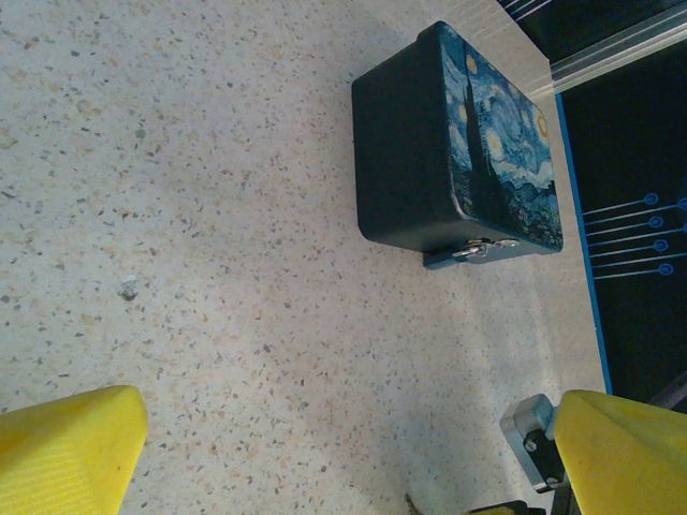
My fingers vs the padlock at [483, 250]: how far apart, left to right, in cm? Right 9.8 cm.
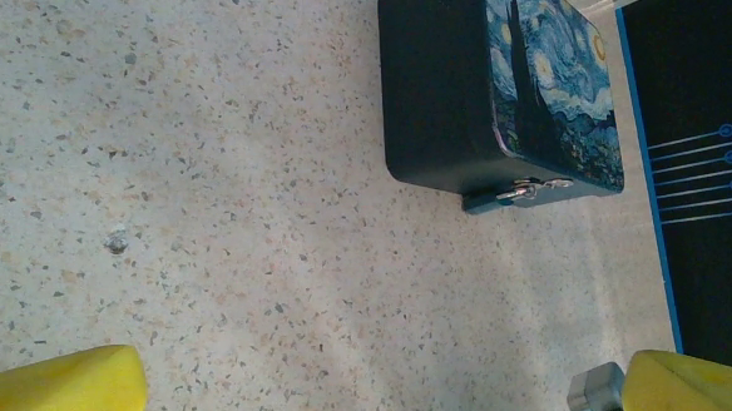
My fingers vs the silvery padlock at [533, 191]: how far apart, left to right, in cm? Right 9.4 cm.
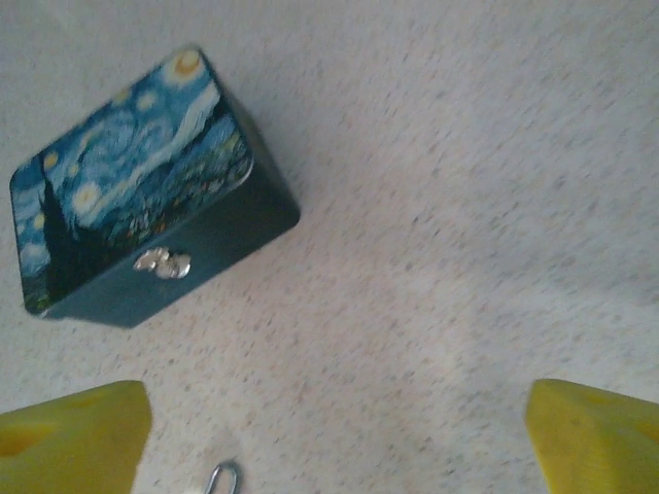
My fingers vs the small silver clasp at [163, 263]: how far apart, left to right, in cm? Left 10.7 cm.
